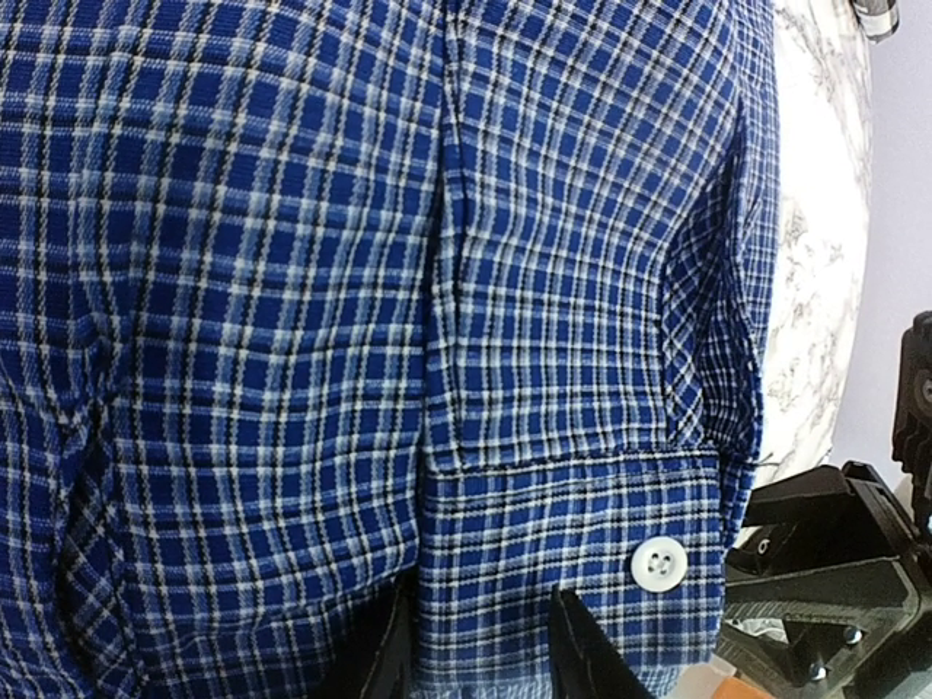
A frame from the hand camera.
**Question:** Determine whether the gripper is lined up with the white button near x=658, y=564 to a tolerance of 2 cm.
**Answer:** nope

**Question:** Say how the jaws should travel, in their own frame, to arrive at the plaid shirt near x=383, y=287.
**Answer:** left 1.6 cm, up 6.5 cm and forward 1.2 cm

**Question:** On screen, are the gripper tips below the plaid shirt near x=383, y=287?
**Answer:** yep

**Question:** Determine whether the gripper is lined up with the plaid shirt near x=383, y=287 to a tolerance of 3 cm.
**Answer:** nope

